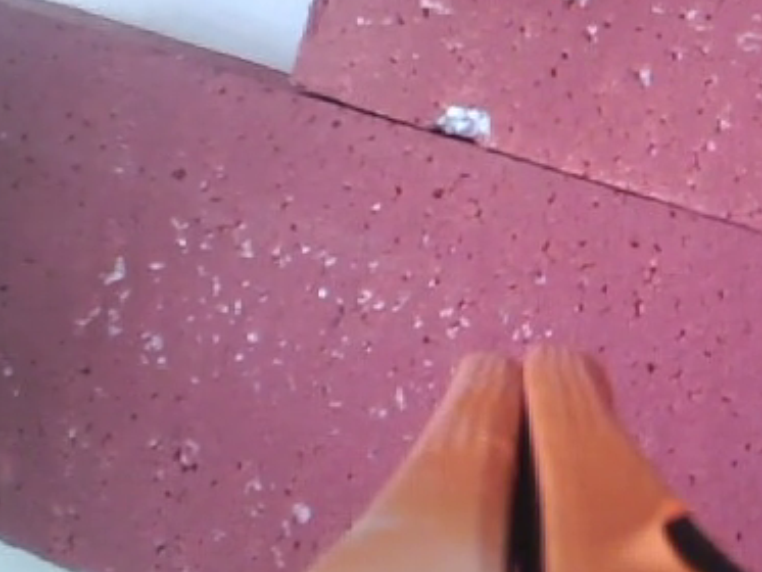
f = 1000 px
### How far in the gripper's pointing direction does the flat brick located at (293,325) lie beyond the fingertips, in centimetres? Just the number.
8.8

### Looking at the image, is the flat brick located at (293,325) situated on the gripper's left or right?
left

